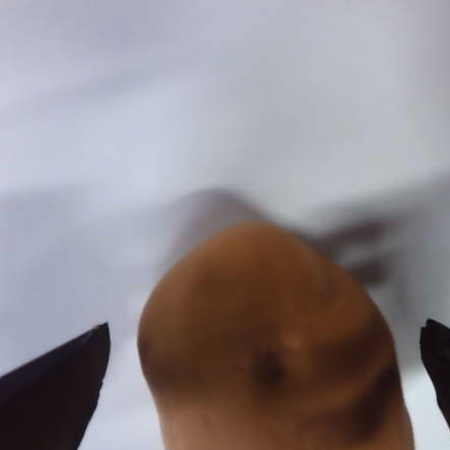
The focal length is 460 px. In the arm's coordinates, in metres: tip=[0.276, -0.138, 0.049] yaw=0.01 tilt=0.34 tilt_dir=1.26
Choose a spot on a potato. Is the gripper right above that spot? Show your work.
Potato: at (275, 356)
Where the gripper would land: (267, 337)
Error right in the image ≈ -0.001 m
Error up in the image ≈ 0.005 m, after correcting for the viewing angle (in raw pixels, the point is below the landing spot)
Image right, in the arm's axes = (cos(yaw), sin(yaw)) = (cos(0.01), sin(0.01)) = (1.000, 0.010)
Image up, in the arm's axes = (-sin(yaw), cos(yaw)) = (-0.010, 1.000)
Move = error right × image right + error up × image up = -0.001 × (1.000, 0.010) + 0.005 × (-0.010, 1.000) = (-0.001, 0.005) m
Target = tip + move = (0.276, -0.138) + (-0.001, 0.005) = (0.275, -0.133) m
Distance to move = √((-0.001)² + 0.005²) = 0.005 m
Lined up (within 0.02 m)? 0.005 < 0.02, so yes
